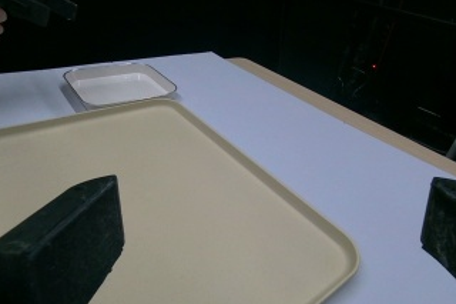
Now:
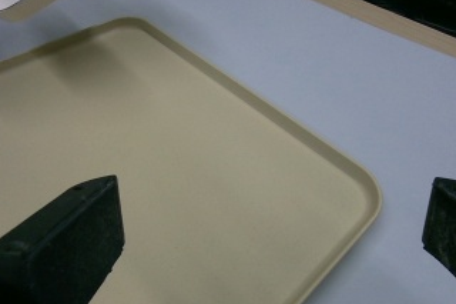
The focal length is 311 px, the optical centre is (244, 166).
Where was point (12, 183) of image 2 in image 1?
hidden
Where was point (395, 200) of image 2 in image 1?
[370, 265]
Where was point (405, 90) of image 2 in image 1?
[384, 182]
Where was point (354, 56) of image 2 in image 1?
[343, 151]
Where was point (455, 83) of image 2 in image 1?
[426, 182]
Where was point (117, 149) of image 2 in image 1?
[142, 194]
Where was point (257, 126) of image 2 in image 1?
[259, 192]
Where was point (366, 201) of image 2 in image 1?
[346, 263]
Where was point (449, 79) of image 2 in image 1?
[421, 178]
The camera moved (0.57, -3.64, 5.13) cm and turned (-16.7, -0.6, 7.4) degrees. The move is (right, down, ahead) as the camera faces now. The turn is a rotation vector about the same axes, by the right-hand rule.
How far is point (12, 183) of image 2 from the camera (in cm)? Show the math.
Match in image 1: hidden, so can't triangulate
Depth by eye ≈ 24.7 cm
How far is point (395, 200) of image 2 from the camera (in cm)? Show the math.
Match in image 1: (370, 265)
Lens distortion: small
Corrected for the turn = (370, 265) rotated by (16.7, 0.6, -7.4) degrees = (374, 155)
Shift in y = 155 − 200 = -45 px
Pixels from centre = 155 − 166 = -11 px
Depth = (focal length × move down − pixels from centre × move ahead) / shift = (311 × (-3.64) − (-11) × 5.13) / (-45) = (-1132.04 − (-56.43)) / (-45) = -1075.61 / (-45) = 23.9 cm
